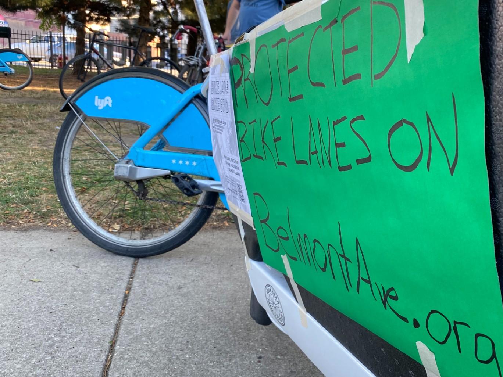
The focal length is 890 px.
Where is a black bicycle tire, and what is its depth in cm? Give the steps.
Position in the image: (92, 233)
Edge pixels: (73, 112), (167, 251)
Apparent span = √((167 − 73)² + (251 − 112)²) = 168 px
True span ≈ 62.8 cm
Distance = focal length × true span ÷ apparent span = 890 × 62.8 ÷ 168 = 332.7 cm
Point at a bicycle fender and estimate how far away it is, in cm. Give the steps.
Position in the image: (127, 95)
Edge pixels: (64, 102), (187, 86)
Apparent span = √((187 − 64)² + (102 − 86)²) = 124 px
True span ≈ 46.1 cm
Distance = focal length × true span ÷ apparent span = 890 × 46.1 ÷ 124 = 330.9 cm
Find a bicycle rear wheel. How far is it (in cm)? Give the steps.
Position in the image: (122, 200)
Edge pixels: (61, 127), (180, 244)
Apparent span = √((180 − 61)² + (244 − 127)²) = 167 px
True span ≈ 69.3 cm
Distance = focal length × true span ÷ apparent span = 890 × 69.3 ÷ 167 = 369.3 cm
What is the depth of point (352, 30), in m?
1.954
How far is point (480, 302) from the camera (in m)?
1.836
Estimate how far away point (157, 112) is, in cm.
330.0
